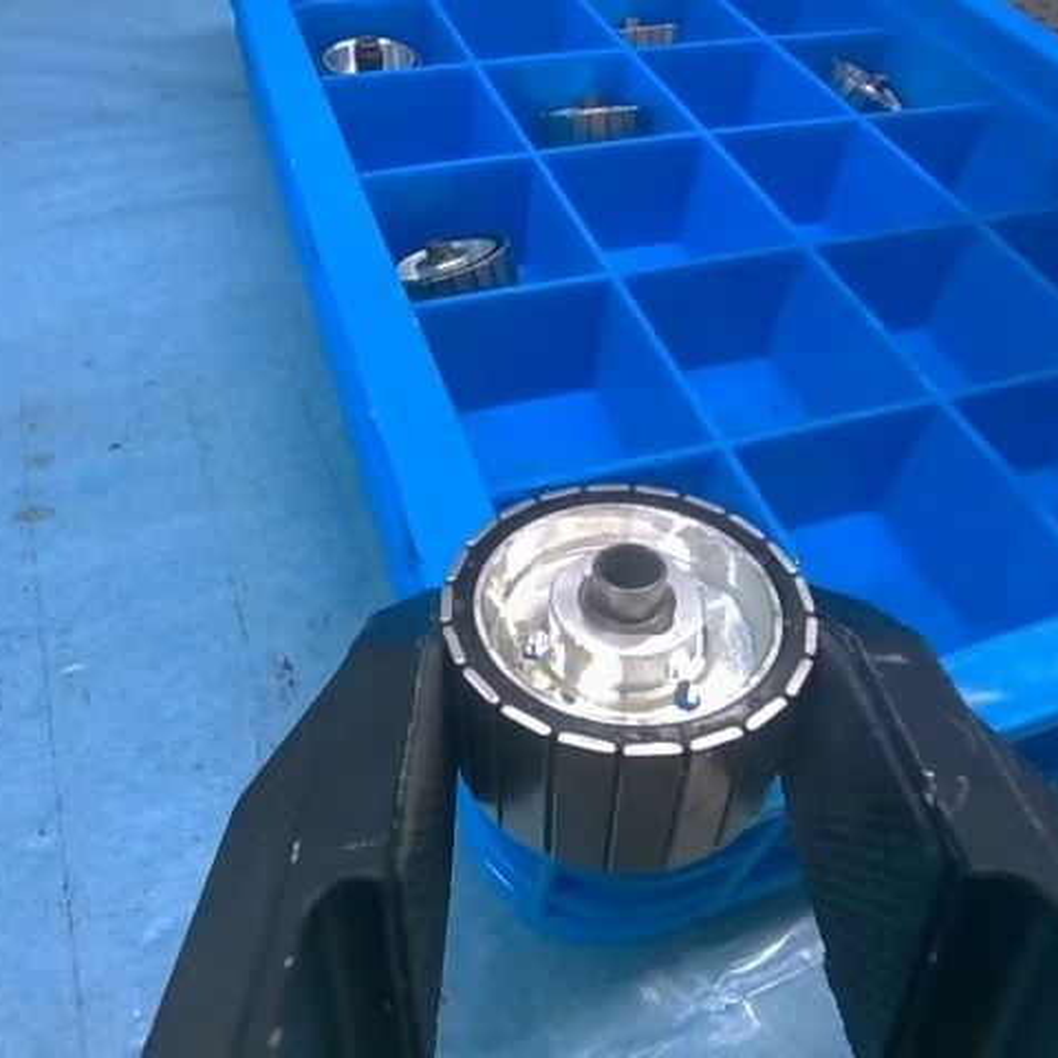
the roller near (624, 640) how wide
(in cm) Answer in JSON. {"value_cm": 3.3}
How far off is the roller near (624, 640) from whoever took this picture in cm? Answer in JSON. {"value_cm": 8.0}
